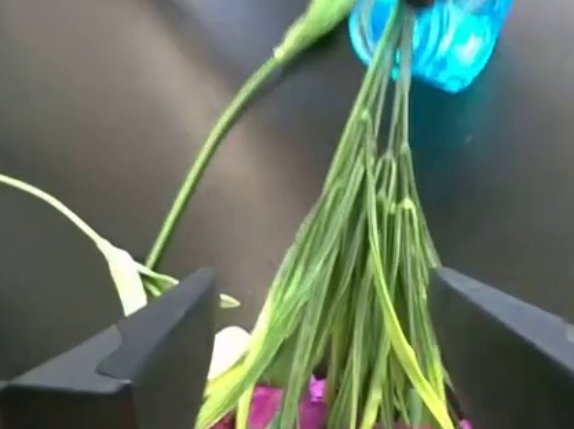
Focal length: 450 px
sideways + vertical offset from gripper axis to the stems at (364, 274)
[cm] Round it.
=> right 2, down 4
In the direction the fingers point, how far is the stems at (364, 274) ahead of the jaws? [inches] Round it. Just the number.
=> 3
